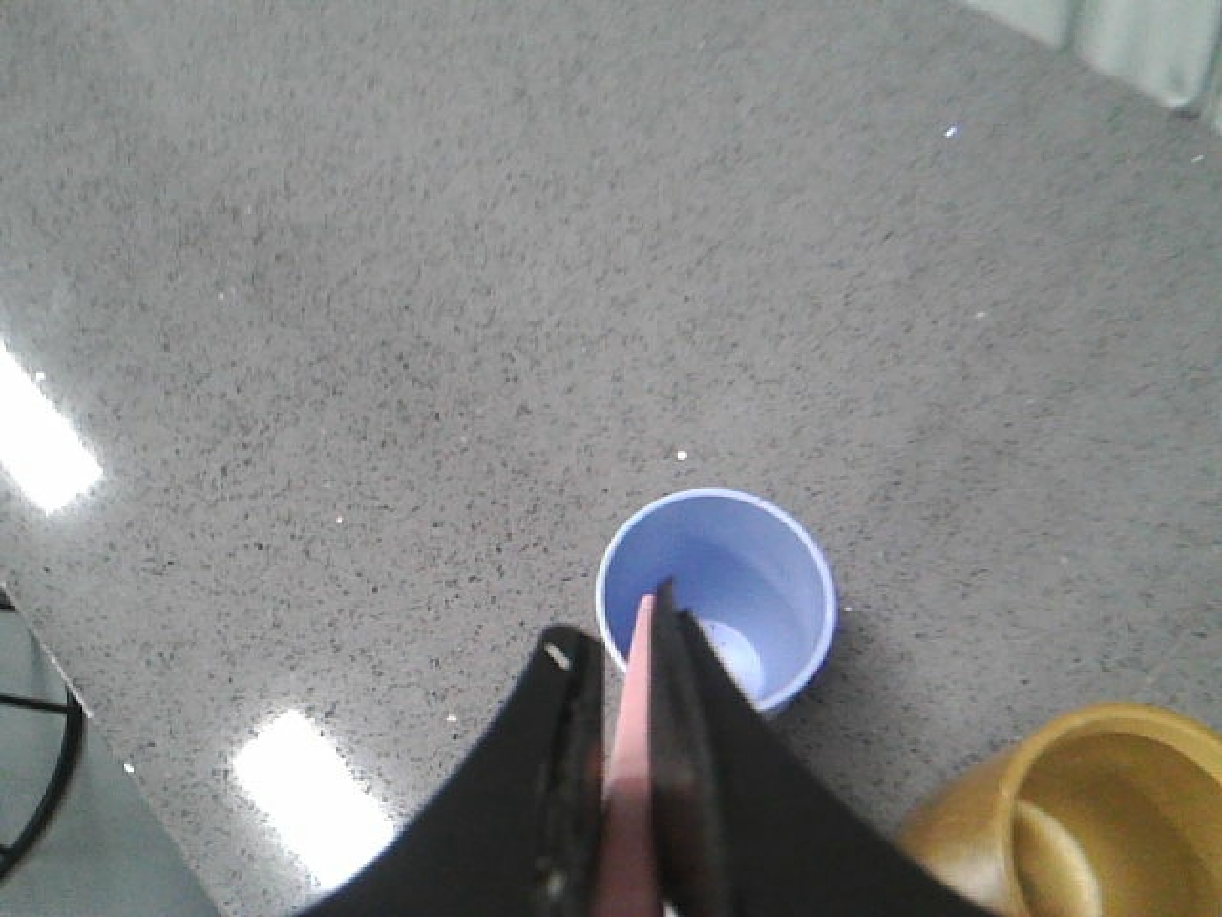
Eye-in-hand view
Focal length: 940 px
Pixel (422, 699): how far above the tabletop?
~0.0 centimetres
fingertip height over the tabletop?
~28.7 centimetres
